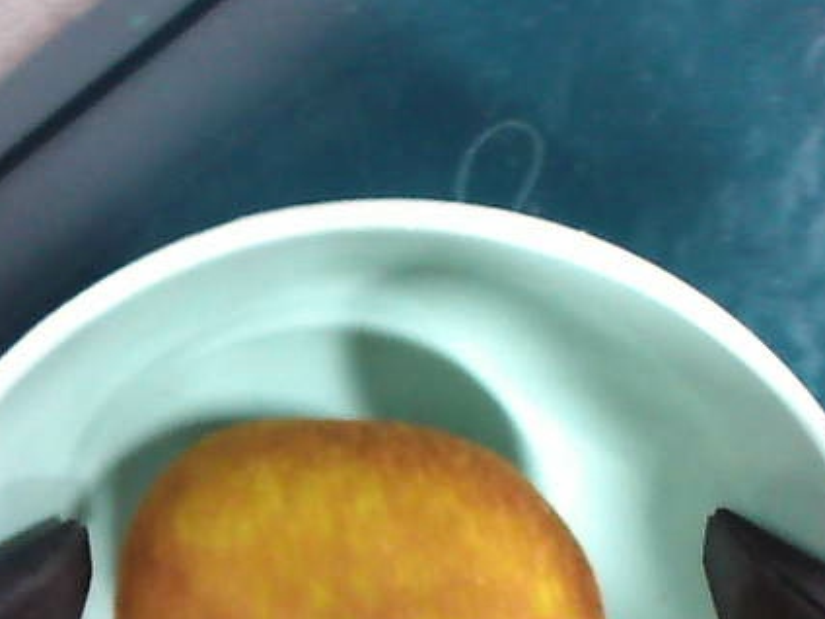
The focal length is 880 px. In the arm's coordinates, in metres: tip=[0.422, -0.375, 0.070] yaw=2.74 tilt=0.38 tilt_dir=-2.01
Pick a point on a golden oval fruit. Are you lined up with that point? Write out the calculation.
Golden oval fruit: pixel (358, 608)
Spot straight below the gripper: (408, 540)
Gap right in the image ≈ -0.007 m
Gap up in the image ≈ -0.005 m
Image right, in the arm's axes = (cos(yaw), sin(yaw)) = (cos(2.74), sin(2.74)) = (-0.920, 0.391)
Image up, in the arm's axes = (-sin(yaw), cos(yaw)) = (-0.391, -0.920)
Move = gap right · image right + gap up · image up = -0.007 · (-0.920, 0.391) + (-0.005) · (-0.391, -0.920) = (0.008, 0.002) m
Goal = tip + move = (0.422, -0.375) + (0.008, 0.002) = (0.430, -0.373) m
Length of the move = √(0.008² + 0.002²) = 0.008 m
Lined up (within 0.02 m)? 0.008 < 0.02, so yes
